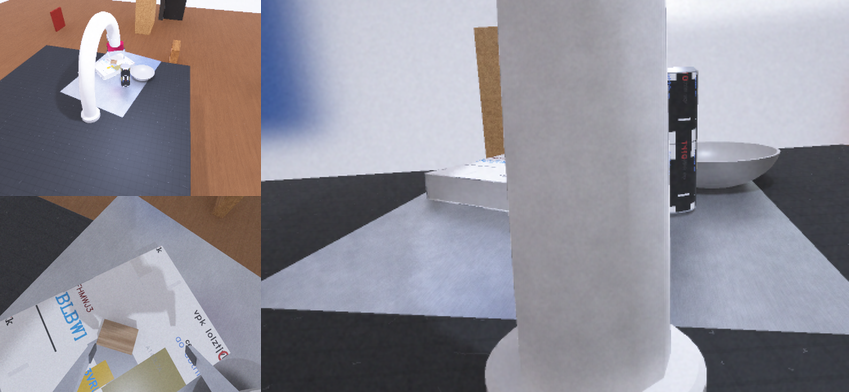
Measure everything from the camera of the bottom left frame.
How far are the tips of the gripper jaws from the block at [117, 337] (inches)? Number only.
1.1
